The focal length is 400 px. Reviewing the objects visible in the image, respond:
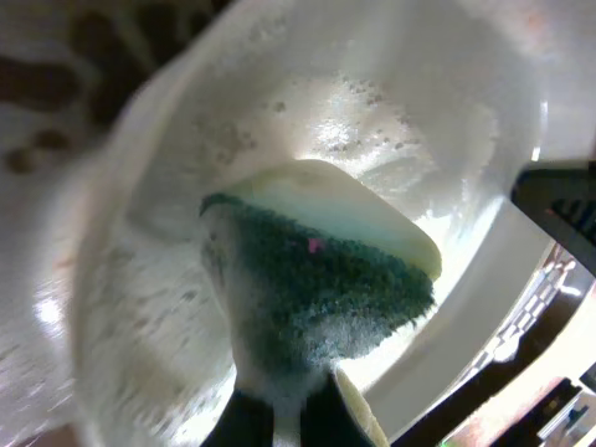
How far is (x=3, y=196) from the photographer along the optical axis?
70mm

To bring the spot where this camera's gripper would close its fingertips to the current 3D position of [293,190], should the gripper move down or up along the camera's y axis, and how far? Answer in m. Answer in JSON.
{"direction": "up", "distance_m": 0.041}

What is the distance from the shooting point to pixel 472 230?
0.579ft

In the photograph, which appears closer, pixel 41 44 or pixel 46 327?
pixel 41 44

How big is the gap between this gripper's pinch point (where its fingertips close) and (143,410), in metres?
0.049

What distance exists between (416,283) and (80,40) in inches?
2.83

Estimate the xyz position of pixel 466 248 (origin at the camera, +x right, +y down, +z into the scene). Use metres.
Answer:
(0.075, 0.011, 0.181)

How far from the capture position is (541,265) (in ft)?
0.801

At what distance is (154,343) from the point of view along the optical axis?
10.4 cm

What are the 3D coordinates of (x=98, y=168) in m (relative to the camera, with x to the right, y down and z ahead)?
(-0.038, -0.011, 0.077)

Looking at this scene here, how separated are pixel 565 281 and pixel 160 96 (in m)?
0.318

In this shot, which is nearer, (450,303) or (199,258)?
(199,258)

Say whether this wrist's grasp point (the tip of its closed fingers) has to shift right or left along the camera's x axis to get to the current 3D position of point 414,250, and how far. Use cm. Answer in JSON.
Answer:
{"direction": "right", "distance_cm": 2.5}

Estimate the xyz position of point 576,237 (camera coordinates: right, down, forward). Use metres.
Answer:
(0.112, 0.006, 0.162)

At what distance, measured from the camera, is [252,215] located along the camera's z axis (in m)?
0.077

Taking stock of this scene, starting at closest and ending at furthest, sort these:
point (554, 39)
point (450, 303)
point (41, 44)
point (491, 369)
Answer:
point (41, 44) → point (554, 39) → point (450, 303) → point (491, 369)

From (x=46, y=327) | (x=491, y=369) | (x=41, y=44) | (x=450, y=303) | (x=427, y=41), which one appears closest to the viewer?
(x=41, y=44)

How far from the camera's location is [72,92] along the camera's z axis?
6.9cm

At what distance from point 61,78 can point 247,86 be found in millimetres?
35

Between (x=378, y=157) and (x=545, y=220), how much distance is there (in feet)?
0.321

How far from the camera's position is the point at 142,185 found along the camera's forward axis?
0.272ft

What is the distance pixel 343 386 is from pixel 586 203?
0.140m

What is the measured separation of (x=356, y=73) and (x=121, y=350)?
90mm

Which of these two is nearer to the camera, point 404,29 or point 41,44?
point 41,44

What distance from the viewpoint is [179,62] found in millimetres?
77

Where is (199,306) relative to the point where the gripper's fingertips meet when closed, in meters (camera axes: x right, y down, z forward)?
(-0.023, -0.012, 0.009)

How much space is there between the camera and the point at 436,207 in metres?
0.149
